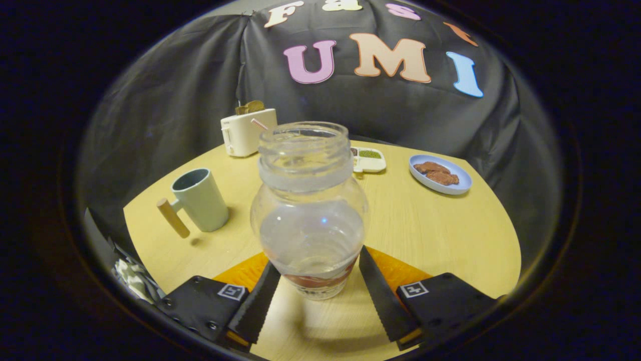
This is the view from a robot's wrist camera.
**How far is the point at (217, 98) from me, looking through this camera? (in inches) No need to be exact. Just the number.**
28

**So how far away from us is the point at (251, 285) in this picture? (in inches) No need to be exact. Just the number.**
3

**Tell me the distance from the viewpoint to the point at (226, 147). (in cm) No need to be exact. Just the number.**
54

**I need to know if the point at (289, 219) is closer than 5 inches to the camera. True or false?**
True

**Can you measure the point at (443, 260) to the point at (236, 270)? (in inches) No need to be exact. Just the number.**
11

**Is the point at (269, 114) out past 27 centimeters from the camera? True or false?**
True

